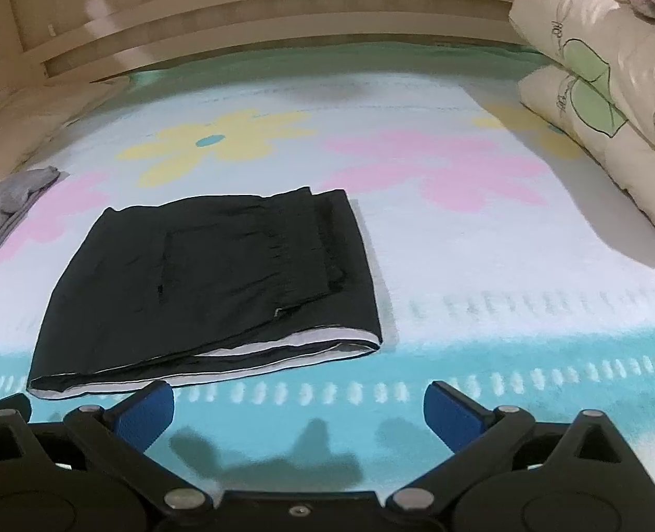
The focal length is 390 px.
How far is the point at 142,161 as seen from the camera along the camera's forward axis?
55.2 centimetres

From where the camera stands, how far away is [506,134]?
0.519 meters

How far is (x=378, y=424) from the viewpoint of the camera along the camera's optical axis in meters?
0.223

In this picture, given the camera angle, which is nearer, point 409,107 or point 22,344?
point 22,344

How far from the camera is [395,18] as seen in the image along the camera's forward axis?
34.25 inches

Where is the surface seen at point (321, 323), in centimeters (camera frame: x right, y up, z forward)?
(-0.4, -3.9, 26.7)

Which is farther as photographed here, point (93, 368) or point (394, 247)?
point (394, 247)

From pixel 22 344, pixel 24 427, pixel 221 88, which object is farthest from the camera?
pixel 221 88

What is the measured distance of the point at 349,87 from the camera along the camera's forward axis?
0.700 m

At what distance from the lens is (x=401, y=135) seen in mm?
524

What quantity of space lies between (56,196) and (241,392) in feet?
1.673

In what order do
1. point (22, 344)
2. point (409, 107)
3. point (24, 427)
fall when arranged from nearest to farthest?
point (24, 427)
point (22, 344)
point (409, 107)

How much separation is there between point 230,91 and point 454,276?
65.0 centimetres

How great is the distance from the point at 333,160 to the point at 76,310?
1.129 ft

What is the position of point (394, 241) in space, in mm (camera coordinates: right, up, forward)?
(63, 23, 360)

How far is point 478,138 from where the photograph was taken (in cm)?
50.9

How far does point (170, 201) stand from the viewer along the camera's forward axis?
44.9cm

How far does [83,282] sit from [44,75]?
3.587ft

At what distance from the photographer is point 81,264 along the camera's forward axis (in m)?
0.339

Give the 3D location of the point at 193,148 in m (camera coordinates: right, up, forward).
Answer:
(-0.204, 0.186, 0.560)

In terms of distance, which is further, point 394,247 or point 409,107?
point 409,107

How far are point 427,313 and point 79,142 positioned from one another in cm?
78.2

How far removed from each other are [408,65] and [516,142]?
1.310 feet
